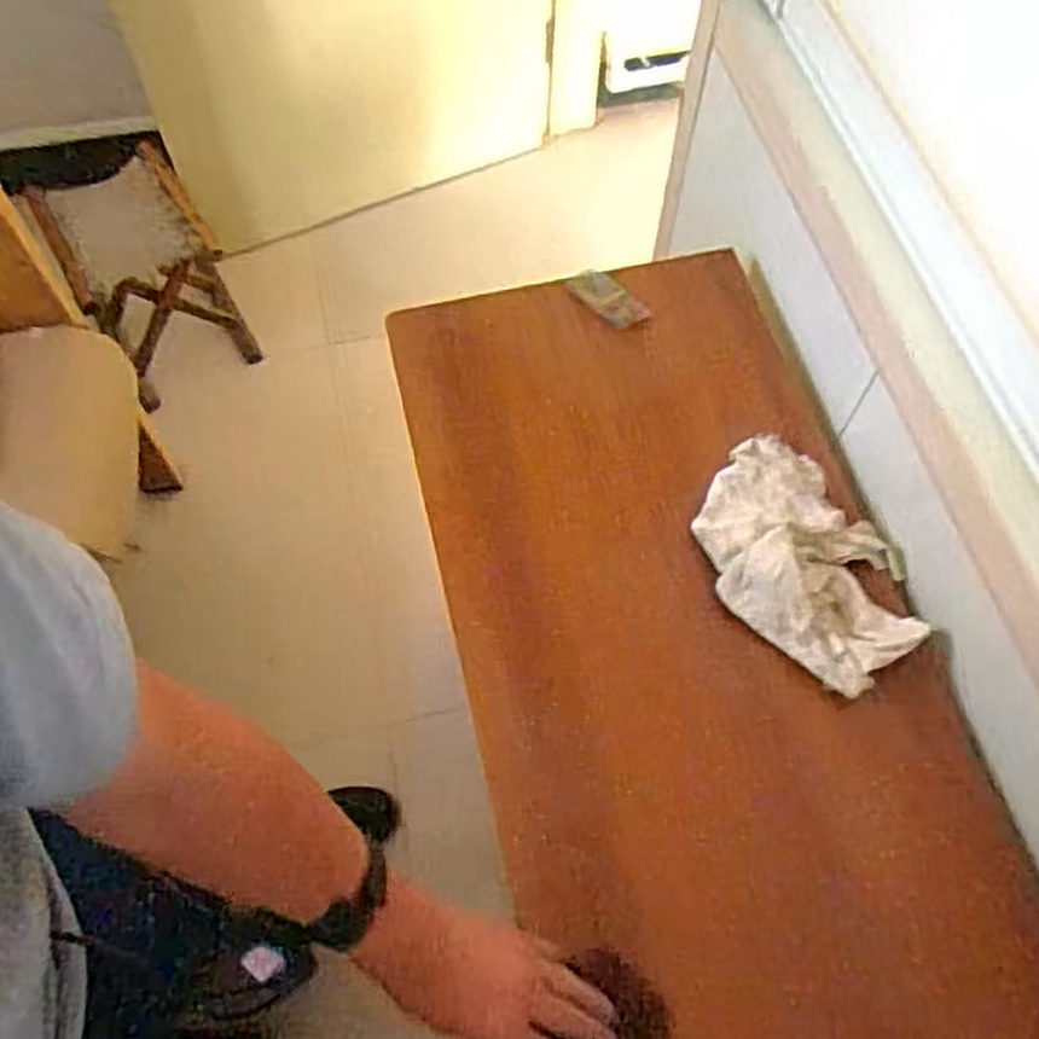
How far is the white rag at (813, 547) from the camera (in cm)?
83.0
